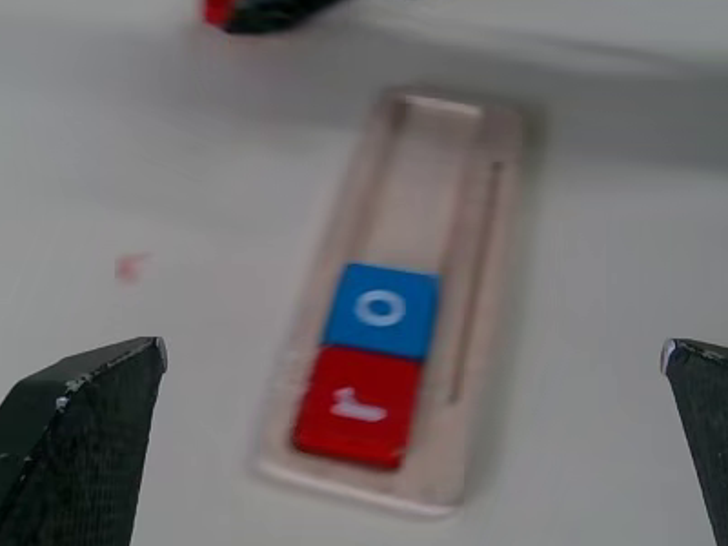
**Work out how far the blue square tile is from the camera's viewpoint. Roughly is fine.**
22 cm.

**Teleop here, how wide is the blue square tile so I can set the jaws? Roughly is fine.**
3 cm.

